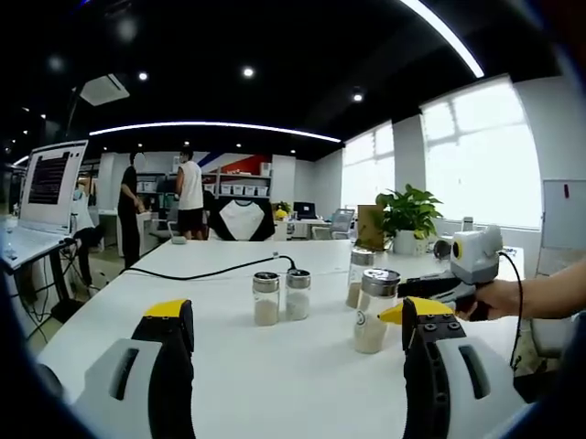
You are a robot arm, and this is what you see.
Relative to the camera, is the white worktop at pixel 301,365 farther off than the point at 354,273?

no

Which is at a greater distance from the camera, the point at 428,123 or the point at 305,229?

The point at 305,229 is the farther one.

How far into the scene is the point at 316,351, counting from the camera? Roughly is fine.

The camera is 9 inches from the point at 316,351.

Tell me the distance from the viewpoint to the point at 208,242. Roughly is fine.

Looks like 37 inches.

what depth is the point at 407,240 at
Roughly is fine.

Its depth is about 33 inches.

Please tell me the depth of the point at 379,335 as seen from the camera. Roughly is fine.

Roughly 8 inches.

